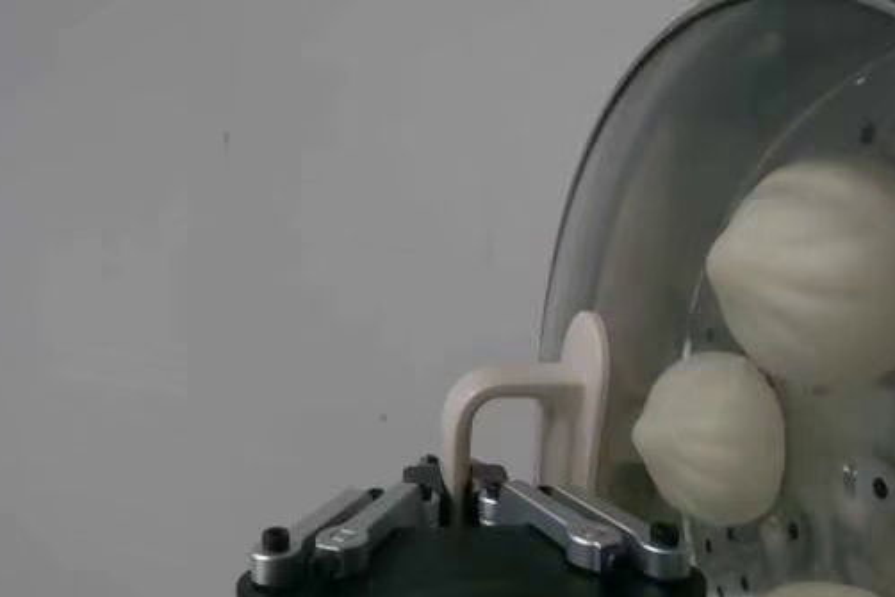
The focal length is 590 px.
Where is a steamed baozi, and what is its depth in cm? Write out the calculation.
Pixel: (826, 268)
Edges: (826, 159), (826, 384)
Apparent span = 384 - 159 = 225 px
Physical span ≈ 7.5 cm
Depth = focal length · physical span / apparent span = 590 · 7.5 / 225 = 19.7 cm
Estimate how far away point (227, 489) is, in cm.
51.3
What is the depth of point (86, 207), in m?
0.495
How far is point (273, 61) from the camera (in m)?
0.470
